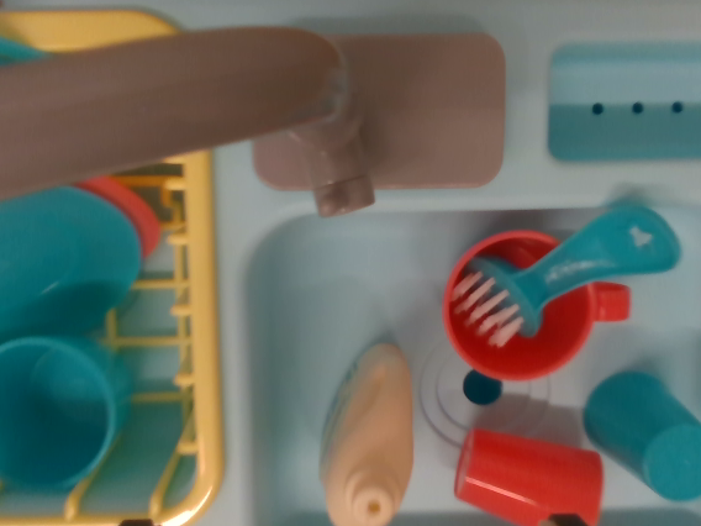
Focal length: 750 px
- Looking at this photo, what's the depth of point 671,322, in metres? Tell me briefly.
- In camera coordinates, point 671,322 has a depth of 0.330 metres.
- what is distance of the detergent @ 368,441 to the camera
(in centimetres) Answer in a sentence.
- In camera coordinates, the detergent @ 368,441 has a depth of 26.0 centimetres.
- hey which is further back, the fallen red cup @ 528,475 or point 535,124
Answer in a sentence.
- Measured from the camera, the farther of the fallen red cup @ 528,475 and point 535,124 is the fallen red cup @ 528,475.
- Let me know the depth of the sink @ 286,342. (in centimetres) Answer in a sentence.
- In camera coordinates, the sink @ 286,342 has a depth of 32.9 centimetres.
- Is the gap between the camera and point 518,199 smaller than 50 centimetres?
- yes
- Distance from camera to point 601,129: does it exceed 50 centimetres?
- no
